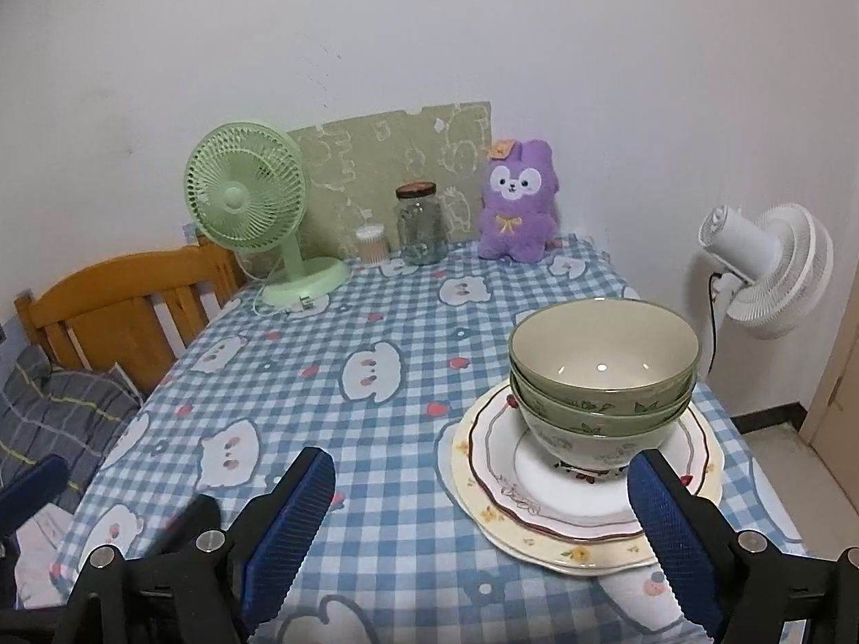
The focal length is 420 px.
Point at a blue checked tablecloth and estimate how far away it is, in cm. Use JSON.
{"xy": [409, 418], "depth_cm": 40.7}
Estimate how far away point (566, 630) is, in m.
0.218
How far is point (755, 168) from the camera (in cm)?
75.4
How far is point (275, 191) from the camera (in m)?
0.532
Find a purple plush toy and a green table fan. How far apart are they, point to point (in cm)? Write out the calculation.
Purple plush toy: pixel (520, 200), depth ≈ 67.8 cm
Green table fan: pixel (248, 199), depth ≈ 52.4 cm
Offset across the image ≈ 40.5 cm
Depth offset = 67.8 − 52.4 = 15.4 cm
Total distance = √(offset across the image² + depth offset²) = √(40.5² + 15.4²) = 43.3 cm
